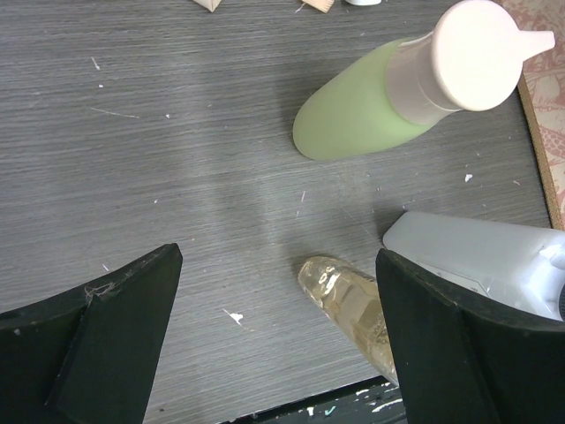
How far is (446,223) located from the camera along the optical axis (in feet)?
0.925

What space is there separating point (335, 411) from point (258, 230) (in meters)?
0.206

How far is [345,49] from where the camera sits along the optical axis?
1.064ft

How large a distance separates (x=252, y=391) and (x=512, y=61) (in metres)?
0.327

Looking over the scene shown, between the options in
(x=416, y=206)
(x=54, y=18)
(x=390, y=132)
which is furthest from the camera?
(x=416, y=206)

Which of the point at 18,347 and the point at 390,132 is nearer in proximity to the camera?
the point at 18,347

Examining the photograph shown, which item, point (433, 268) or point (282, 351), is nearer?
point (433, 268)

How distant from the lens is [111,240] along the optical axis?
0.955ft

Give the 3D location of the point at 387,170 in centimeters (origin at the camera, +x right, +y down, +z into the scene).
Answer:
(10.5, -4.3, 34.5)

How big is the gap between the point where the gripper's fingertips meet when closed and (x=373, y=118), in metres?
0.104

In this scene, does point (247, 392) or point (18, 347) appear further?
point (247, 392)

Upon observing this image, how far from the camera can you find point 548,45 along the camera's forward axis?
0.159 m

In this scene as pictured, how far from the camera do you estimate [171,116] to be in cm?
29.4

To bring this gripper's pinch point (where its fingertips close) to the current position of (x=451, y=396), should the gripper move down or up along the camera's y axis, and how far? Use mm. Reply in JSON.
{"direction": "down", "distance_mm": 29}

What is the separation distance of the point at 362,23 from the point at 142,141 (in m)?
0.230

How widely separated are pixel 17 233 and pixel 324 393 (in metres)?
0.315

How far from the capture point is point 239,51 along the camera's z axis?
0.991ft

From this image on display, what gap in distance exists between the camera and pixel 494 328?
0.069 m

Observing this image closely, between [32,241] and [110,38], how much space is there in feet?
0.579

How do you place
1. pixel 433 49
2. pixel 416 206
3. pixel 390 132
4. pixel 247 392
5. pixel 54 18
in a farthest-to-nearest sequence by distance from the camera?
1. pixel 416 206
2. pixel 247 392
3. pixel 54 18
4. pixel 390 132
5. pixel 433 49

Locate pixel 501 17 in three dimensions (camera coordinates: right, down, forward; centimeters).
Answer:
(9.7, -8.7, 15.2)

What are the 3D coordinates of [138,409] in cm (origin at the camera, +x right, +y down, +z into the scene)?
(-4.5, 6.1, 10.7)

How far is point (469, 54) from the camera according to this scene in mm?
149

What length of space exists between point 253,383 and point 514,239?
0.255m

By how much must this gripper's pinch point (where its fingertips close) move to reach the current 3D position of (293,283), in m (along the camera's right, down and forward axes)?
(0.013, 0.050, 0.183)

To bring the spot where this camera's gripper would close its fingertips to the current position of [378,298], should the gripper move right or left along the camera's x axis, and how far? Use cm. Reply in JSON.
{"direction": "right", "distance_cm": 6.0}

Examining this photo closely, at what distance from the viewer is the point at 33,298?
281mm
